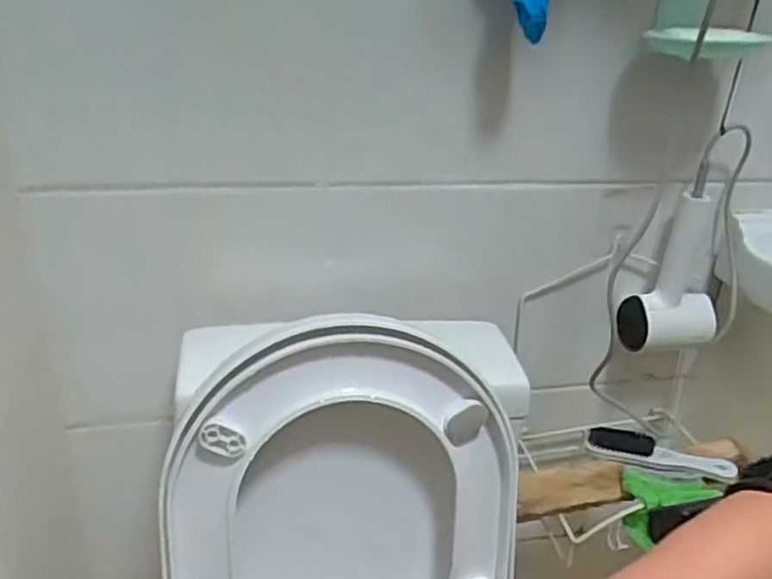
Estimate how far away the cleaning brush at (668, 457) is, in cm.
87.1
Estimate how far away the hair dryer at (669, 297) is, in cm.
86.7
